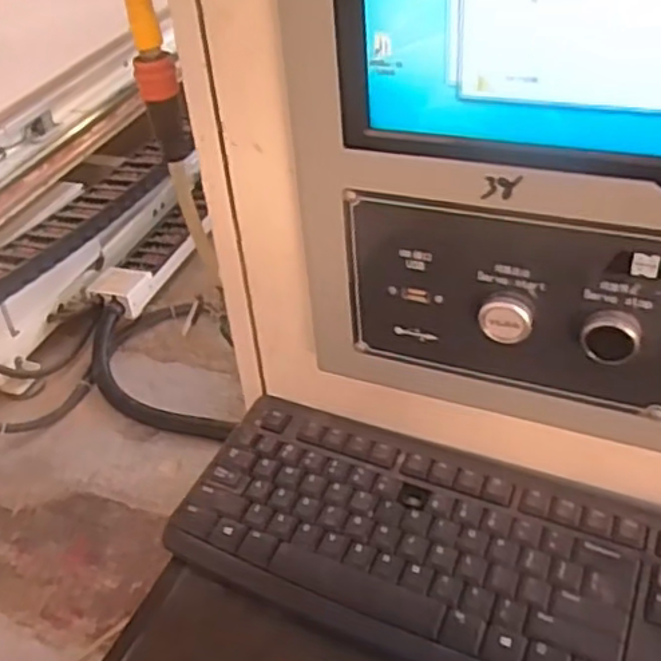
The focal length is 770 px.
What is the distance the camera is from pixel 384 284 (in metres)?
0.472

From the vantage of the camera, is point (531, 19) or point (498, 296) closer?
point (531, 19)

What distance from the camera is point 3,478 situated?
2.015 meters

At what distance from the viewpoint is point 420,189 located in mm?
422

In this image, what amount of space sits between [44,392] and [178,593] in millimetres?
1875

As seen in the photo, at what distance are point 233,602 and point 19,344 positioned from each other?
190.9cm

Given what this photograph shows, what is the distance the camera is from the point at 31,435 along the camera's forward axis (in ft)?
6.760

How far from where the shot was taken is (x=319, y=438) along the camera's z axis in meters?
0.579

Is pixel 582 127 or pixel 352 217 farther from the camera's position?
pixel 352 217

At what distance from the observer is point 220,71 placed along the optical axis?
1.481 feet

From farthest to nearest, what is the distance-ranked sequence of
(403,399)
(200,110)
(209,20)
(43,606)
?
(43,606), (403,399), (200,110), (209,20)

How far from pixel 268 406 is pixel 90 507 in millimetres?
1462

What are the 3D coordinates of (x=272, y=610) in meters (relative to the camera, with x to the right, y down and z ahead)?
(-0.037, 0.176, 0.492)

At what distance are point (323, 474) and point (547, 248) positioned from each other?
0.762 feet

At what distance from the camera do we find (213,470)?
0.564 m

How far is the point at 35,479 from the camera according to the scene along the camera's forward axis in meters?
2.010

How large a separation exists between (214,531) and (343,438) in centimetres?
11.8

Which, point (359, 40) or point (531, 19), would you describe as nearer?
point (531, 19)

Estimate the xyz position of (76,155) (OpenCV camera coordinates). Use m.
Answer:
(-0.746, -0.514, 2.196)

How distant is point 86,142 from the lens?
2212 millimetres

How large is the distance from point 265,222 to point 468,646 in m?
0.284

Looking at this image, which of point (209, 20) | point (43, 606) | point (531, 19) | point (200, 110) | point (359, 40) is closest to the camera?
point (531, 19)

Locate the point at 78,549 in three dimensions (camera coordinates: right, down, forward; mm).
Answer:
(-615, 531, 1860)
